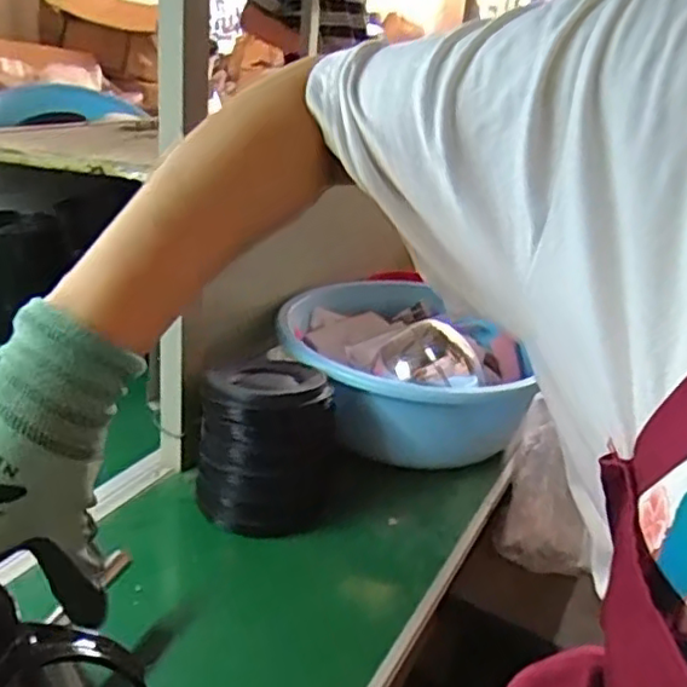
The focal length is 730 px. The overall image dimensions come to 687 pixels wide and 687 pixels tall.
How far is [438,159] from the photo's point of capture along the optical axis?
36.3 cm

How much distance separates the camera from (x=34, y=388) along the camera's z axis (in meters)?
0.317

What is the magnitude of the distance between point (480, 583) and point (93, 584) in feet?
2.120

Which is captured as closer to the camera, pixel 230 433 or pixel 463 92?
pixel 463 92

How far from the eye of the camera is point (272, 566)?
0.737 metres

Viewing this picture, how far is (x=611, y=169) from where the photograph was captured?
29.7 cm

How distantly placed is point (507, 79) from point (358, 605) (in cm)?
52.8

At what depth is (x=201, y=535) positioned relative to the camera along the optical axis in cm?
76.0

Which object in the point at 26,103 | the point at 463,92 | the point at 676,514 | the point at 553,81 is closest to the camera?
the point at 676,514

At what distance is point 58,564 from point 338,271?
0.870 metres

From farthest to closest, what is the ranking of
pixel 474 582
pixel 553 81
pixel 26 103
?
pixel 26 103 → pixel 474 582 → pixel 553 81

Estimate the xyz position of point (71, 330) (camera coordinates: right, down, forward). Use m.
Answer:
(-0.120, -0.006, 0.324)

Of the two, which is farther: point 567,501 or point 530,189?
point 567,501

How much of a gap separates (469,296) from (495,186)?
67 mm

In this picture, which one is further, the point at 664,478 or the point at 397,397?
the point at 397,397

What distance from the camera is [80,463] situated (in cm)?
33.0

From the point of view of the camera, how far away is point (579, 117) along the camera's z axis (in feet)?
0.997

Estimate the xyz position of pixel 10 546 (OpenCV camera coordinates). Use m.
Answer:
(-0.145, 0.088, 0.320)

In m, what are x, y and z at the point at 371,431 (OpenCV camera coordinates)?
(0.033, 0.101, 0.849)

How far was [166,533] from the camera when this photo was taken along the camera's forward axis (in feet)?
2.470

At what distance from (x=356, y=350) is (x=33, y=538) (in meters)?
0.712

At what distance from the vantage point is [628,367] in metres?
0.305

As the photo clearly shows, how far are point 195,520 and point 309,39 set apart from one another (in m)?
1.656
